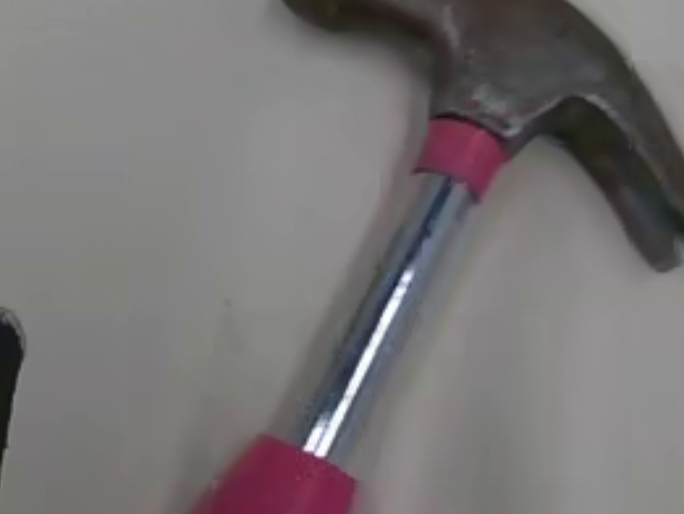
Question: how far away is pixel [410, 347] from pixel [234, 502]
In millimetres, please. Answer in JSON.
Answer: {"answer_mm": 36}

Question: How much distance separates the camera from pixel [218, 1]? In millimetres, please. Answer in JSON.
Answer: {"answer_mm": 164}

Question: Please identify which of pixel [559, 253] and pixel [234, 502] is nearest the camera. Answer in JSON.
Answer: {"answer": "pixel [234, 502]"}

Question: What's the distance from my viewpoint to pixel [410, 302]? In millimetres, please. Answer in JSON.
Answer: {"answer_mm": 153}

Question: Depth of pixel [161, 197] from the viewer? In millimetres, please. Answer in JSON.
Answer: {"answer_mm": 154}

